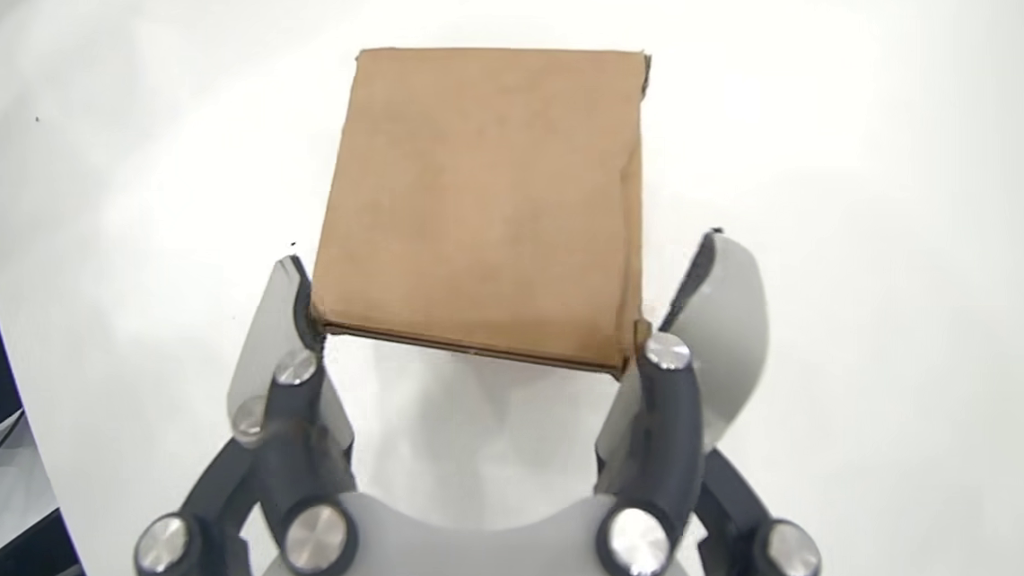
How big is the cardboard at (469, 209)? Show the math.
Physical span ≈ 7.8 cm
Endpoints: (328, 206), (640, 213)
Span in pixels = √((640 - 328)² + (213 - 206)²) = 312 px
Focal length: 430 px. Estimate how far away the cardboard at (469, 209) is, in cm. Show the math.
Depth = focal length × physical span / span in pixels = 430 × 7.8 / 312 = 10.8 cm
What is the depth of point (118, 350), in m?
0.20
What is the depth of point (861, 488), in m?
0.15
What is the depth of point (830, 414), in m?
0.16
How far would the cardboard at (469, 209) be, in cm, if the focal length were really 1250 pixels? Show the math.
Depth = focal length × physical span / span in pixels = 1250 × 7.8 / 312 = 31.2 cm
